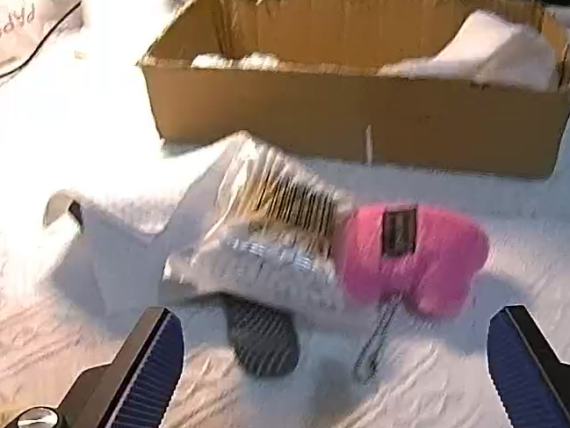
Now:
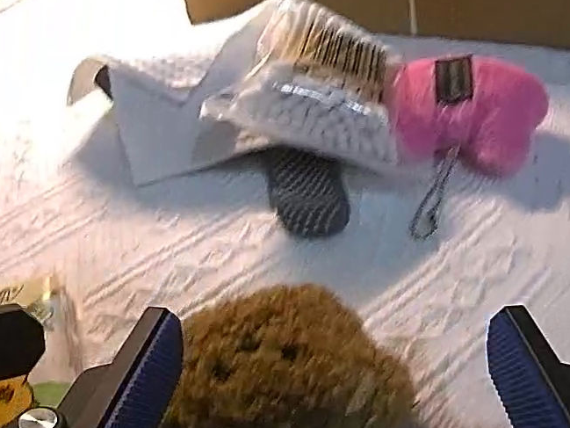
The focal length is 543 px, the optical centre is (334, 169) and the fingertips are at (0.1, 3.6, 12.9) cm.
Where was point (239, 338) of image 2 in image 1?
out of view
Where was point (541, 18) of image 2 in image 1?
[492, 152]
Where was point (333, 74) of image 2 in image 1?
[285, 230]
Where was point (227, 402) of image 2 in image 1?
out of view
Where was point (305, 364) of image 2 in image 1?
out of view
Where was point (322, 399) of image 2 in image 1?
out of view
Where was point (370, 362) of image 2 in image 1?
out of view
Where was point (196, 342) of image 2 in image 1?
out of view
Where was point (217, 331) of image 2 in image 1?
out of view
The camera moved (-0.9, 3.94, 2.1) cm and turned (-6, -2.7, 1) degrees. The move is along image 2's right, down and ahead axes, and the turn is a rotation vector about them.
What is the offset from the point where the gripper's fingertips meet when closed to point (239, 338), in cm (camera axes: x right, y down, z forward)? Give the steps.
In image 1: out of view, so can't triangulate
Depth ≈ 14.3 cm
Right of the camera ≈ -2.6 cm
Down from the camera ≈ 4.6 cm
From the fingertips = (right, down, depth) - fingertips = (-2.6, 4.6, 14.3) - (0.1, 3.6, 12.9) = (-2.7, 1.0, 1.4) cm
Is that point where the fingertips would close? maybe
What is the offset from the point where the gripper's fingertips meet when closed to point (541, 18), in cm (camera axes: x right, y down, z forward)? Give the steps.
In image 1: (492, 152)
Lens distortion: too large to triangulate
Depth ≈ 27.5 cm
Right of the camera ≈ 11.4 cm
Down from the camera ≈ -8.3 cm
From the fingertips = (right, down, depth) - fingertips = (11.4, -8.3, 27.5) - (0.1, 3.6, 12.9) = (11.3, -11.9, 14.6) cm
Is that point where the fingertips would close? no
